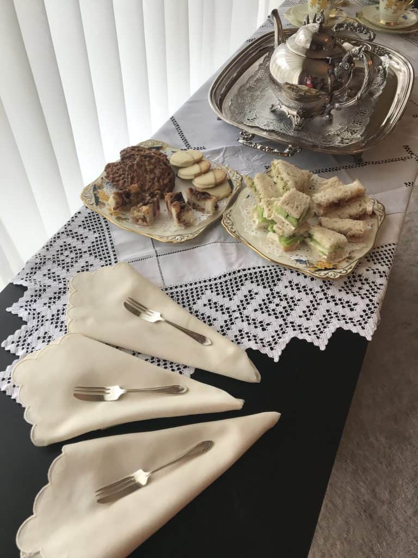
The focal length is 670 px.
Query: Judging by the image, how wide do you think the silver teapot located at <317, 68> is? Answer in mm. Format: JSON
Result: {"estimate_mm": 225}
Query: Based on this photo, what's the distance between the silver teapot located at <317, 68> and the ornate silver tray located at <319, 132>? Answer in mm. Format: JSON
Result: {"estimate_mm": 130}
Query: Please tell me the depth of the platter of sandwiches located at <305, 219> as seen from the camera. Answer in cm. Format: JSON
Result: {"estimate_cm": 105.7}
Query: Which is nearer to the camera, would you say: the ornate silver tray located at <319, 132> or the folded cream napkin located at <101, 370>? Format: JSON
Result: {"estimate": "folded cream napkin"}
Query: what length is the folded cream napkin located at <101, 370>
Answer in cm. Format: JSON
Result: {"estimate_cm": 30.3}
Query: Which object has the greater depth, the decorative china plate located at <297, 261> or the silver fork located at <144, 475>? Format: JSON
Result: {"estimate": "decorative china plate"}
